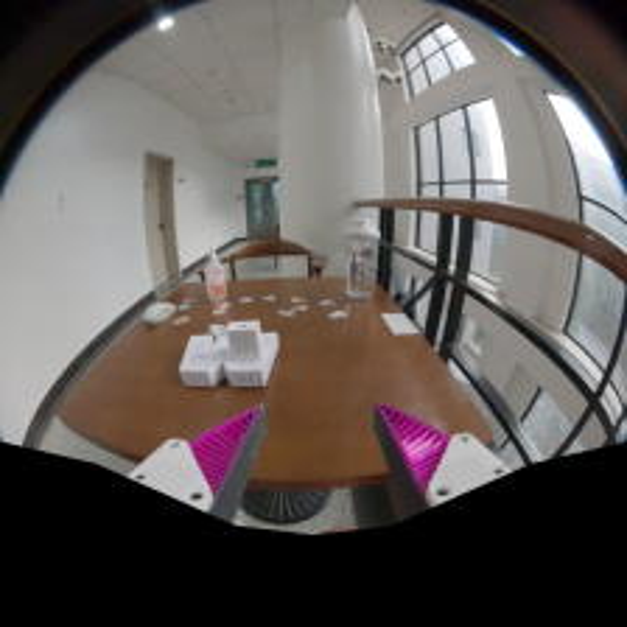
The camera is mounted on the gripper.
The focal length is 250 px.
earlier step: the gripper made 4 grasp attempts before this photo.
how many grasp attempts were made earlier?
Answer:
the gripper made 4 grasp attempts earlier.
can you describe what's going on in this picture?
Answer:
a gripper with two pink ribbed fingers is reaching toward a brown table with some white boxes, a couple of bottles and small scattered pieces on it. there's a wooden chair on the far side, with a white wall to the left. on the right there's a railing and some tall windows.
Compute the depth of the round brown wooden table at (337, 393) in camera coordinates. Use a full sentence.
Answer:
The estimated depth of the round brown wooden table at (337, 393) from the camera is 326 mm.
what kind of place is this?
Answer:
it's an indoor hallway or landing with white walls and a railing.
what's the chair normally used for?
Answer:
sitting on
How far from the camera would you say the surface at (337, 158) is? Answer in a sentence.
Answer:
The distance between the camera and the surface at (337, 158) comes out to 1394 mm.
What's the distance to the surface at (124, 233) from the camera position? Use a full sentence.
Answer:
Along the camera's viewing axis, the surface at (124, 233) is 2037 mm out.
